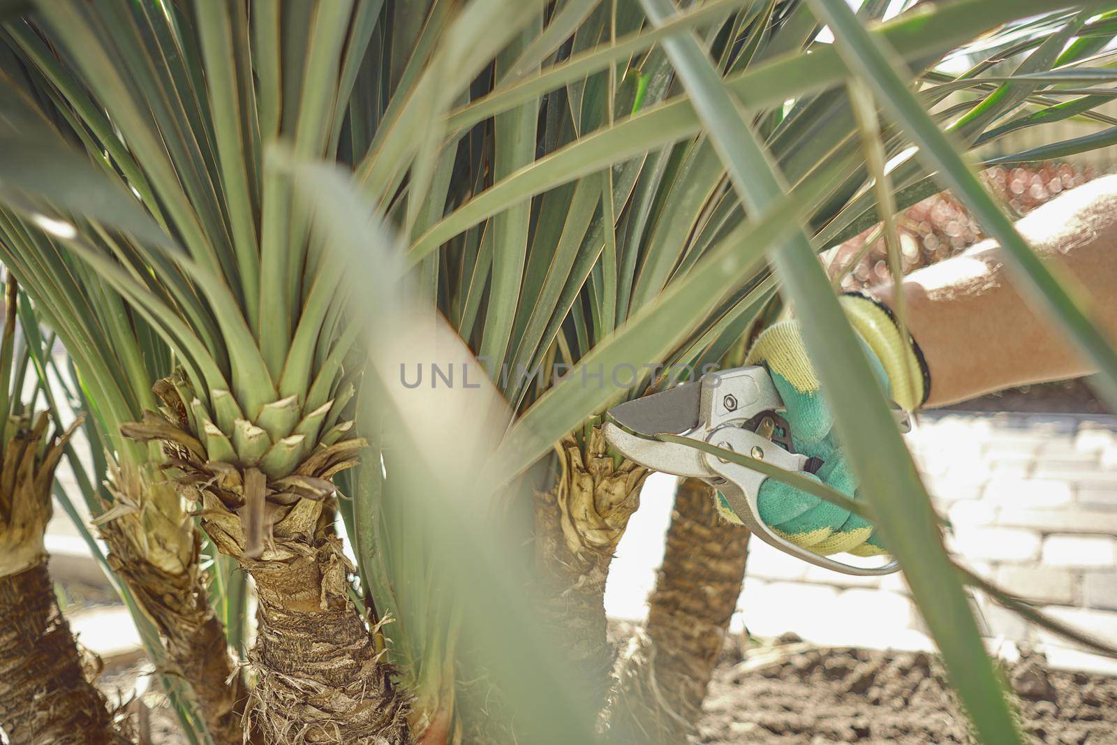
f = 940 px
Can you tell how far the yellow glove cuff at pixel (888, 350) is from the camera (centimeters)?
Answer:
approximately 63.8cm
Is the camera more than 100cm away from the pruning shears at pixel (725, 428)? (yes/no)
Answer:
no
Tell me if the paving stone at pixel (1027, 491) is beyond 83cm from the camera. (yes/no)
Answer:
yes
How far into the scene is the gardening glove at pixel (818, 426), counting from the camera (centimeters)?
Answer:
approximately 59.4cm
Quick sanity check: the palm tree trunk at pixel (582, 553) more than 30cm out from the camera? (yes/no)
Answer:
yes
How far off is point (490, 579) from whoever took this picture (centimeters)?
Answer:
approximately 26.6cm
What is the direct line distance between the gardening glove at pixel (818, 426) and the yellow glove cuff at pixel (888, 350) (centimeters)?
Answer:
approximately 8.9cm
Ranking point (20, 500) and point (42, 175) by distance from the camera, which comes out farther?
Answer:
point (20, 500)
